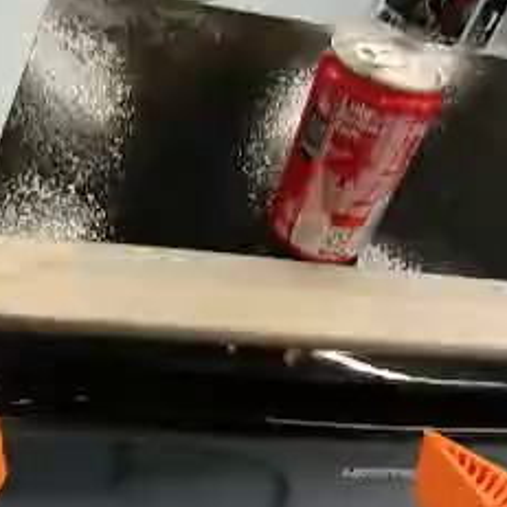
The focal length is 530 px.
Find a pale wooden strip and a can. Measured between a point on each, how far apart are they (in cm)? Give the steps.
Pale wooden strip: at (7, 284), depth: about 25.3 cm
Can: at (378, 82), depth: about 21.8 cm
Difference across the image: about 18.7 cm
Depth difference = 25.3 - 21.8 = 3.5 cm
Distance = sqrt(difference across the image^2 + depth difference^2) = sqrt(18.7^2 + 3.5^2) = 19.0 cm
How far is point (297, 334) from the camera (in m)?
0.261
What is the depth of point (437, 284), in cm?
30.1
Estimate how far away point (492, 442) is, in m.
0.278
